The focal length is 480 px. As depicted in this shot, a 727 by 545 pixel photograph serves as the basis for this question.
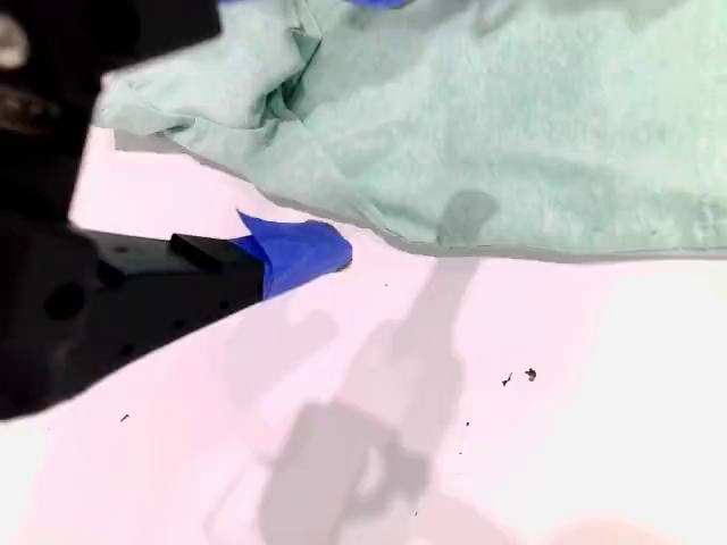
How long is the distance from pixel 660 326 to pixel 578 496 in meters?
0.044

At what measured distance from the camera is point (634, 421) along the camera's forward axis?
0.107m

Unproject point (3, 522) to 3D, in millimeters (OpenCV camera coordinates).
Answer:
(-155, 116, 202)

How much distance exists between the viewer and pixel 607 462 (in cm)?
10.7

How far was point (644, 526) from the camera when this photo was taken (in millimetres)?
101

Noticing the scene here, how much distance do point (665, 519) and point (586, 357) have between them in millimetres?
36

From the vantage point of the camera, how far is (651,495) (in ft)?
0.336

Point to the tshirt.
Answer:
(511,136)

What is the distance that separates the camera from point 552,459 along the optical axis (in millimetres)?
112

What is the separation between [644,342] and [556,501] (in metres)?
0.043

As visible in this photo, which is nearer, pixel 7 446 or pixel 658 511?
pixel 658 511

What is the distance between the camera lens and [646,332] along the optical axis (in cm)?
10.9

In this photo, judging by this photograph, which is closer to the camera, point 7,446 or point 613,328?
point 613,328

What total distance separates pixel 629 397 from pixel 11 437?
23.8 cm

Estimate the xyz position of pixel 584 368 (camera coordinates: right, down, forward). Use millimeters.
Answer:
(45, 27, 113)

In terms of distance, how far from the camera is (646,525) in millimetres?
101

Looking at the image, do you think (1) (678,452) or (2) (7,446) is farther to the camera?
(2) (7,446)

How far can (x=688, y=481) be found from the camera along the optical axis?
10.0 centimetres
